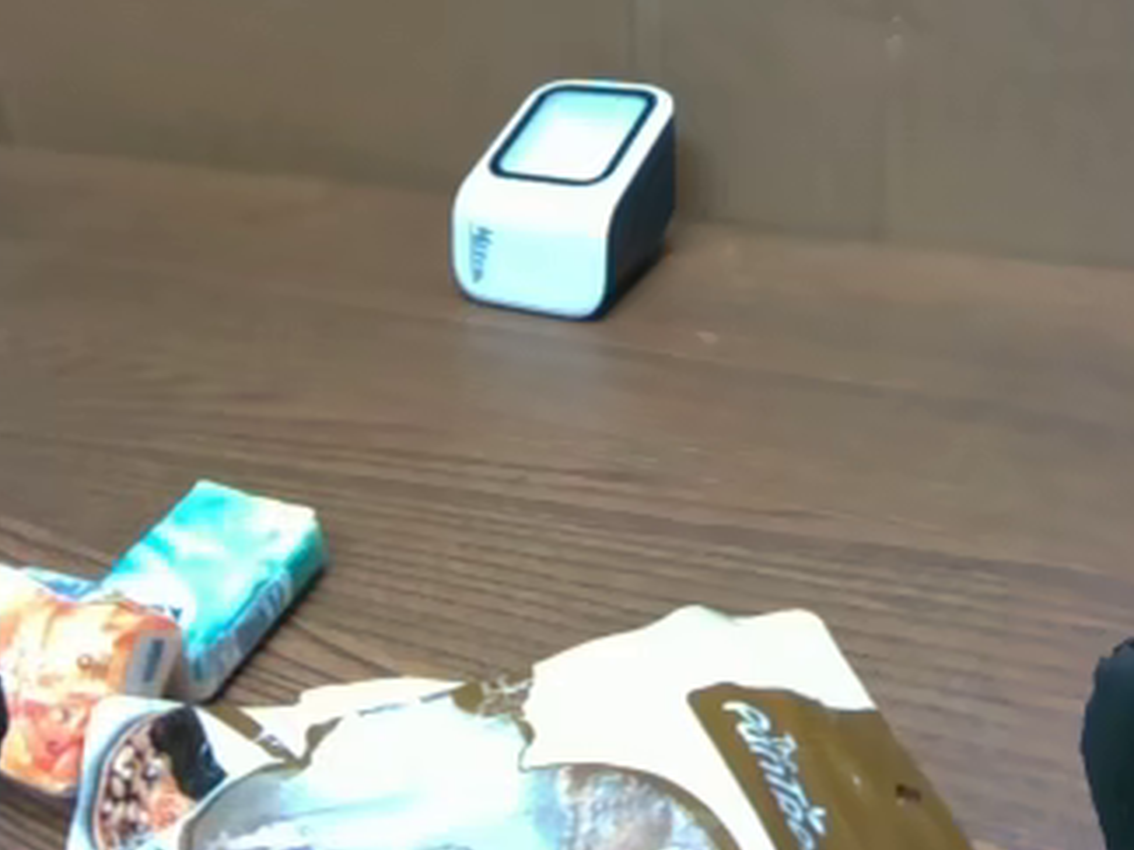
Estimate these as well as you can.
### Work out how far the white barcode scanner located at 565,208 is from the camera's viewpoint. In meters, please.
0.560

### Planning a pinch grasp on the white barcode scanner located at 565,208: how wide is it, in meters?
0.117

